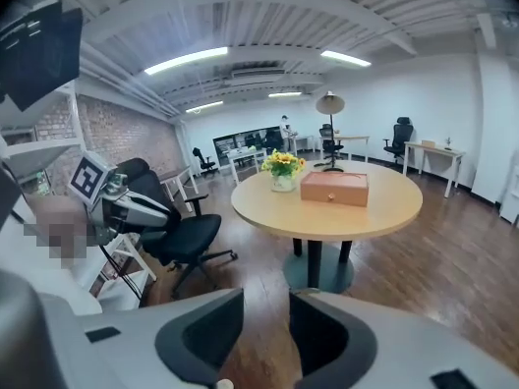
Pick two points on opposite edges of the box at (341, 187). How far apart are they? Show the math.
Physical size ≈ 22.7 cm
Endpoints: (301, 183), (368, 191)
Size in the image = sqrt((368 - 301)^2 + (191 - 183)^2) = 67 px
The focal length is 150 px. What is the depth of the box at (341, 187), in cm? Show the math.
Distance from the camera = focal length * physical size / size in the image = 150 * 22.7 / 67 = 50.8 cm
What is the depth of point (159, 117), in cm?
319.7
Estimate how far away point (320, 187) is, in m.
0.495
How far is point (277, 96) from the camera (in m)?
4.550
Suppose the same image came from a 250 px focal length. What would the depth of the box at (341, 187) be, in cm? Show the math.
Distance from the camera = focal length * physical size / size in the image = 250 * 22.7 / 67 = 84.7 cm
